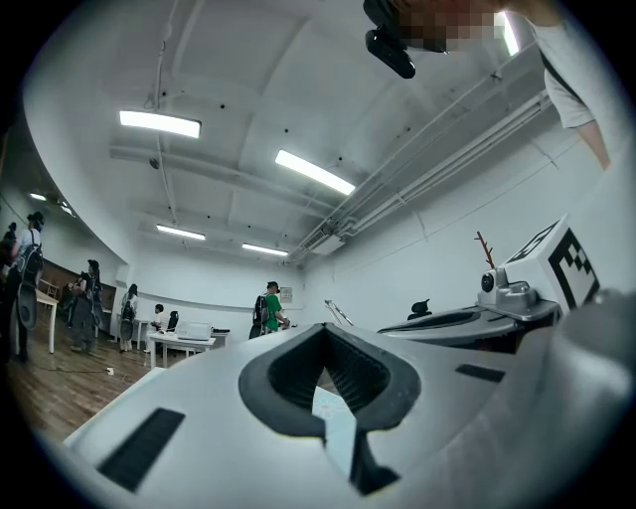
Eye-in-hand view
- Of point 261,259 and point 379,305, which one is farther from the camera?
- Point 261,259
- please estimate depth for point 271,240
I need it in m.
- 3.95 m
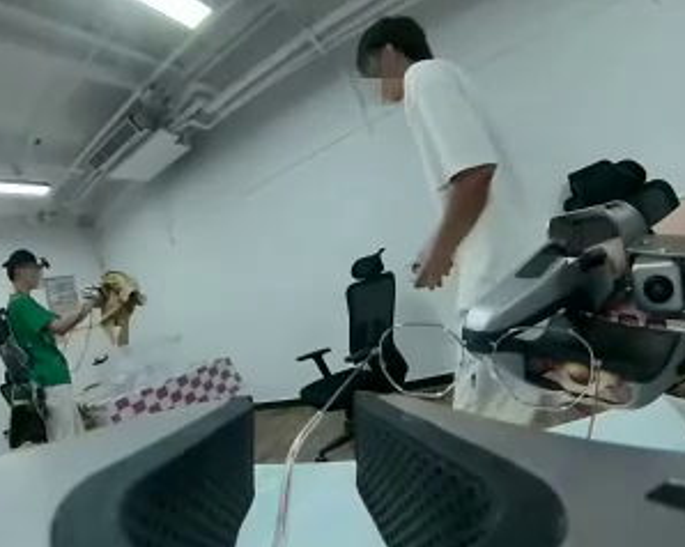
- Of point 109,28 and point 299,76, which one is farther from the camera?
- Point 299,76
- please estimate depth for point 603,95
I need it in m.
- 2.02 m
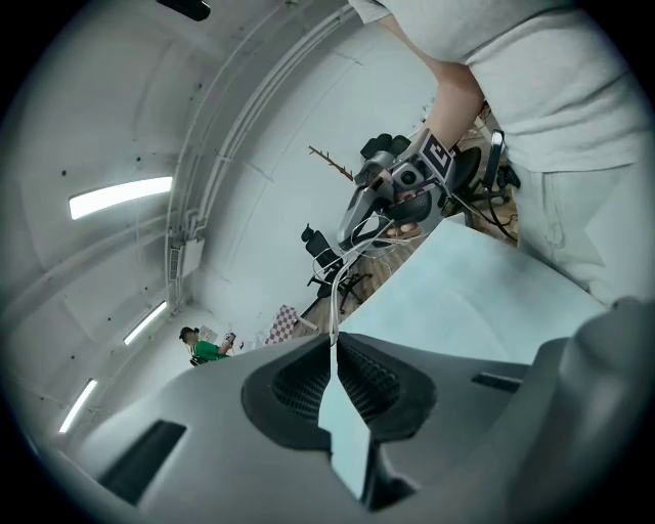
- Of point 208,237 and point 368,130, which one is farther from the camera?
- Point 208,237
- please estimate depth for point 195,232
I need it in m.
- 2.25 m
